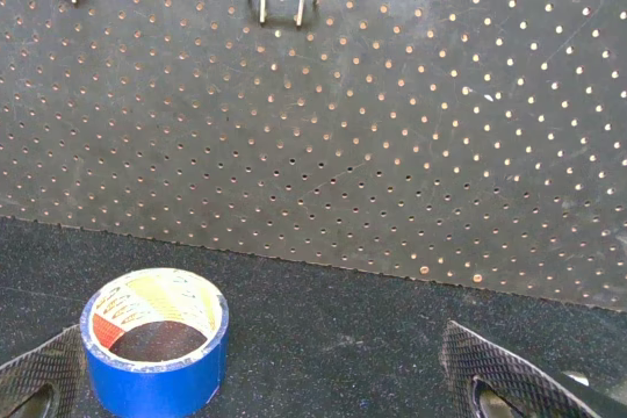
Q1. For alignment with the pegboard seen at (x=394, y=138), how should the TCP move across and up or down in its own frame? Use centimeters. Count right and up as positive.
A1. (10.5, -2.3)

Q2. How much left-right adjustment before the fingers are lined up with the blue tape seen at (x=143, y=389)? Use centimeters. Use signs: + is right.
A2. -6.9

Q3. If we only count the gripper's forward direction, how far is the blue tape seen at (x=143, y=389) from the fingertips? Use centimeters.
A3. 6.5

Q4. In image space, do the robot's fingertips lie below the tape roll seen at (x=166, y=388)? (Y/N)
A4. N.

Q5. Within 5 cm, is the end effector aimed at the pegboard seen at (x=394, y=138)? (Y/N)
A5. N.

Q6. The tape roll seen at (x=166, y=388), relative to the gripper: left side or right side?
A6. left

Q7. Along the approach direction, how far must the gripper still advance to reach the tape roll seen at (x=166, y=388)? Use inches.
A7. 2.7

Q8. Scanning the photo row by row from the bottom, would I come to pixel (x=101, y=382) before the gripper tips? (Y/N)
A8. Y.

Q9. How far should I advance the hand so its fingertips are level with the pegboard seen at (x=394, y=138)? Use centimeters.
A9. 23.9

